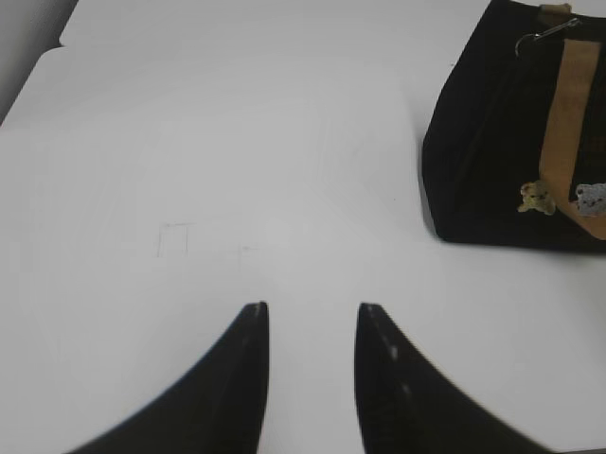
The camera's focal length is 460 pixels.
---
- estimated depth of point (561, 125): 27.6 centimetres
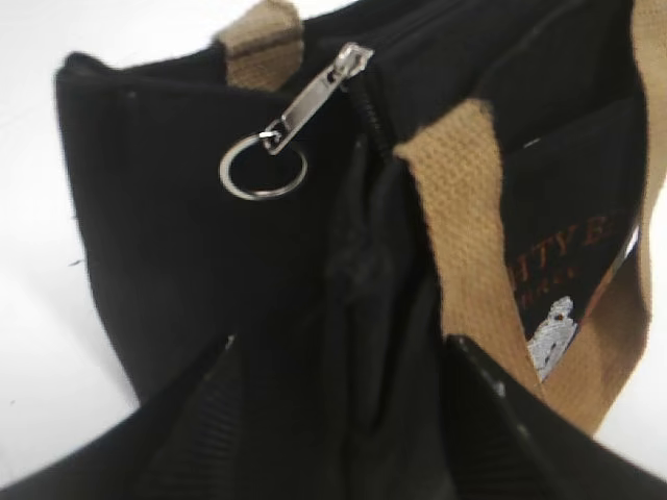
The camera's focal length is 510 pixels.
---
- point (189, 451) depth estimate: 7.9 centimetres
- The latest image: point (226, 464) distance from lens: 10.3 centimetres
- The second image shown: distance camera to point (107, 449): 7.2 centimetres
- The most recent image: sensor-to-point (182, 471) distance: 7.6 centimetres
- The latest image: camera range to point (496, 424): 8.4 centimetres
